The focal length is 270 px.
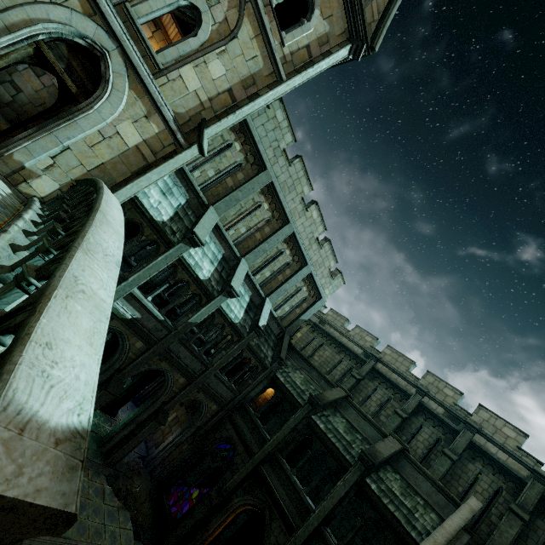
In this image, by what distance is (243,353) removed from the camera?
15570 millimetres

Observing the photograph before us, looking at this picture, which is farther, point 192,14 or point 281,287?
point 281,287

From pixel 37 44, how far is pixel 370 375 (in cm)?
2176

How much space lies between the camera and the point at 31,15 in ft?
20.6

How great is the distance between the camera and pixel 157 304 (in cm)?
1766

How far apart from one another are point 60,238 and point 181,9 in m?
11.1

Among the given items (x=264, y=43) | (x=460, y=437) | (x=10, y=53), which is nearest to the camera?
(x=10, y=53)

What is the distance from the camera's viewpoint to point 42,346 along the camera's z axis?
109 centimetres

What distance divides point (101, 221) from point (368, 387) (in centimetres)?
1984

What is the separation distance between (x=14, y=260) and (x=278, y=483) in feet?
46.7

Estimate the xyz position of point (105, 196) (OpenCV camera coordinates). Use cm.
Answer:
(-196, -89, 320)

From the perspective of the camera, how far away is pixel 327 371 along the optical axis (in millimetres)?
20562

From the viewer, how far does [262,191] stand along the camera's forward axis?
1399 centimetres

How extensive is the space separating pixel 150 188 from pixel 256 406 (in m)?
17.0

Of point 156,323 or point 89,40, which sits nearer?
point 89,40

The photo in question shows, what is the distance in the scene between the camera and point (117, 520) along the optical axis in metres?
11.2

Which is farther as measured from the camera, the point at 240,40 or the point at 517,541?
the point at 517,541

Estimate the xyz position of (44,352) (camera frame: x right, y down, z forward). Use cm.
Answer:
(-90, 32, 108)

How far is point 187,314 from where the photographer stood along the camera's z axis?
42.2 feet

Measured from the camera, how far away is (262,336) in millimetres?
16391

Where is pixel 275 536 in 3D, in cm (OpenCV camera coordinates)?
(12, 1090, 1123)

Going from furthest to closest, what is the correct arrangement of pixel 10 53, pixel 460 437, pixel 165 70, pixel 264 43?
pixel 460 437
pixel 264 43
pixel 165 70
pixel 10 53

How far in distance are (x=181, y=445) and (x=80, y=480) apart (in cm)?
1745
